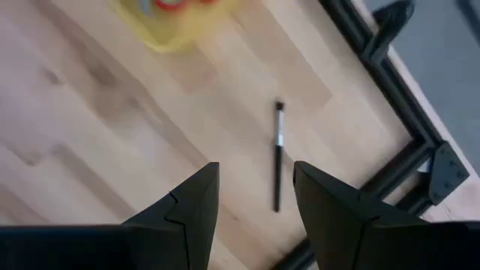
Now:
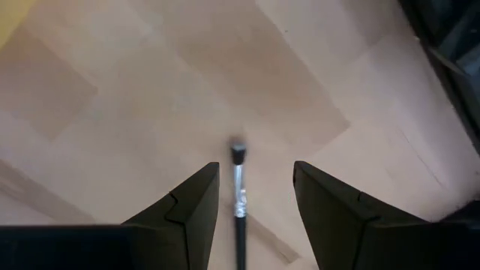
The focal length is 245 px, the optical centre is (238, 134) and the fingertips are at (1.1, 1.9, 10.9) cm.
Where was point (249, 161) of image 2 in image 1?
[285, 111]
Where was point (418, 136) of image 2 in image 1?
[369, 105]
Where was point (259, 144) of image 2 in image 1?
[289, 101]
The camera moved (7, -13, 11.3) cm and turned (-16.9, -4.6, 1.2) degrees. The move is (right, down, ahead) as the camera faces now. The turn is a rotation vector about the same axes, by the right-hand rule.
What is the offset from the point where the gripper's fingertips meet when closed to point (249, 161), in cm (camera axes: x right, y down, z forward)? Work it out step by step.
In image 1: (285, 111)
Lens distortion: small
With the camera's turn undone = (285, 111) rotated by (16.9, 4.6, -1.2) degrees = (309, 31)
Disparity in y = 31 - 161 = -130 px
Pixels from centre = 31 - 134 = -103 px
Depth = (focal length * move down - pixels from centre * move ahead) / disparity = (245 * (-13) - (-103) * 11.3) / (-130) = (-3185 - (-1163.9)) / (-130) = -2021.1 / (-130) = 15.5 cm
Right of the camera = (x - centre x) * depth / focal length = (249 - 238) * 15.5 / 245 = 0.7 cm
Down from the camera = (y - centre y) * depth / focal length = (161 - 134) * 15.5 / 245 = 1.7 cm
From the fingertips = (right, down, depth) - fingertips = (0.7, 1.7, 15.5) - (1.1, 1.9, 10.9) = (-0.4, -0.2, 4.6) cm
Would the fingertips close on that exact spot? no
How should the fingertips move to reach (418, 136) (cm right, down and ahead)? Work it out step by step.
In image 1: (369, 105)
Lens distortion: small
With the camera's turn undone = (369, 105) rotated by (16.9, 4.6, -1.2) degrees = (407, 19)
Disparity in y = 19 - 136 = -117 px
Pixels from centre = 19 - 134 = -115 px
Depth = (focal length * move down - pixels from centre * move ahead) / disparity = (245 * (-13) - (-115) * 11.3) / (-117) = (-3185 - (-1299.5)) / (-117) = -1885.5 / (-117) = 16.1 cm
Right of the camera = (x - centre x) * depth / focal length = (418 - 238) * 16.1 / 245 = 11.8 cm
Down from the camera = (y - centre y) * depth / focal length = (136 - 134) * 16.1 / 245 = 0.1 cm
From the fingertips = (right, down, depth) - fingertips = (11.8, 0.1, 16.1) - (1.1, 1.9, 10.9) = (10.7, -1.8, 5.2) cm
Would the fingertips close on that exact spot? no
